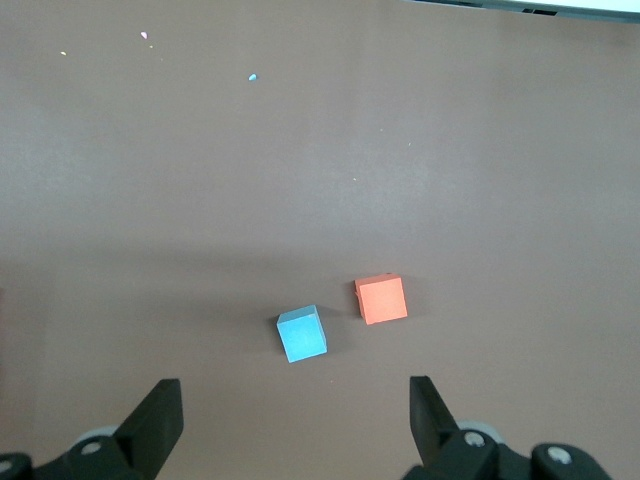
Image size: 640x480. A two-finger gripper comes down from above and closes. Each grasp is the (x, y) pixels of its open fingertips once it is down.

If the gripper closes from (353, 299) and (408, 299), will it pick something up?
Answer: Yes

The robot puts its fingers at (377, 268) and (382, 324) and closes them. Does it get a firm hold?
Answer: Yes

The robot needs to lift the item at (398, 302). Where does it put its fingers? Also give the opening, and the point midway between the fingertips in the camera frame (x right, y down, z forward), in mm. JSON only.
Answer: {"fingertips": [[352, 302], [406, 291]], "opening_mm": 83, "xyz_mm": [87, 84, 591]}

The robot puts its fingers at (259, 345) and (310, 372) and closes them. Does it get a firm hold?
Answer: No

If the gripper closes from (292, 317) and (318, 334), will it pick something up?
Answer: No

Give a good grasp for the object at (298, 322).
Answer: [[278, 338], [327, 323]]

